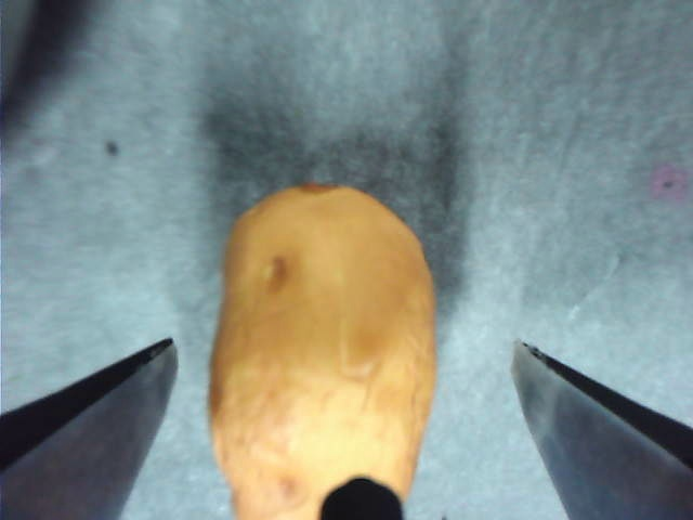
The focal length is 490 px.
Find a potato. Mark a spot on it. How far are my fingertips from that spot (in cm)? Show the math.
Where the fingertips would meet: pixel (354, 352), depth: about 13.4 cm
Potato: pixel (322, 347), depth: about 10.0 cm
Forward = object depth - fingertip depth = 10.0 - 13.4 = -3.4 cm
Right of the fingertips: about -0.7 cm
Down from the fingertips: about -0.8 cm
Total distance = sqrt(forward^2 + right^2 + down^2) = sqrt((-3.4)^2 + (-0.7)^2 + (-0.8)^2) = 3.6 cm
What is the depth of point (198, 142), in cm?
14.6
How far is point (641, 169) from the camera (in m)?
0.14
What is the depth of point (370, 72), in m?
0.14
